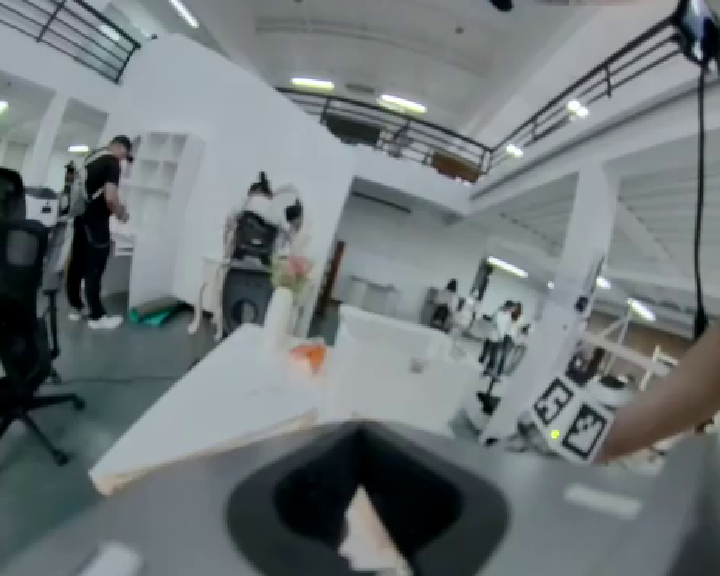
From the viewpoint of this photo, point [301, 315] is 2.232 meters away.
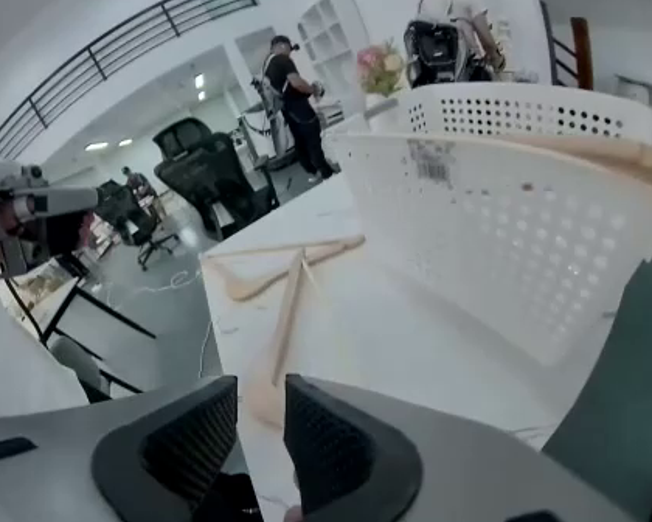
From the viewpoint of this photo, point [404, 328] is 0.298 meters away.
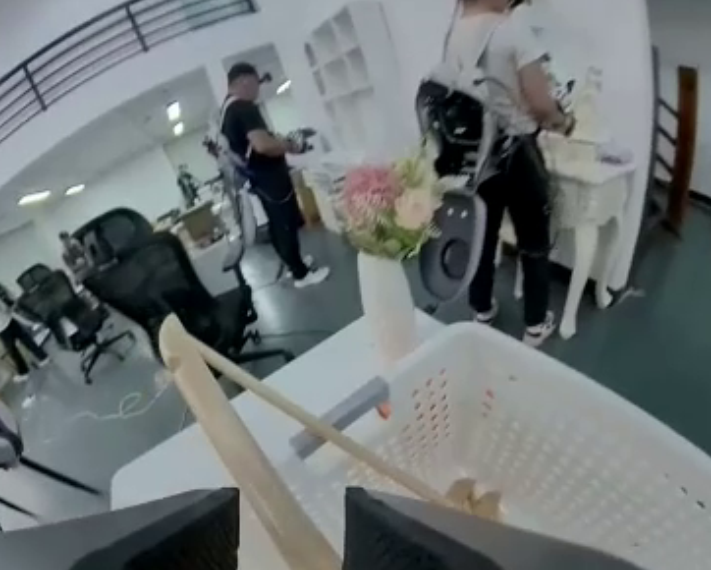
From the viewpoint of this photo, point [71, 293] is 1.765 meters away.
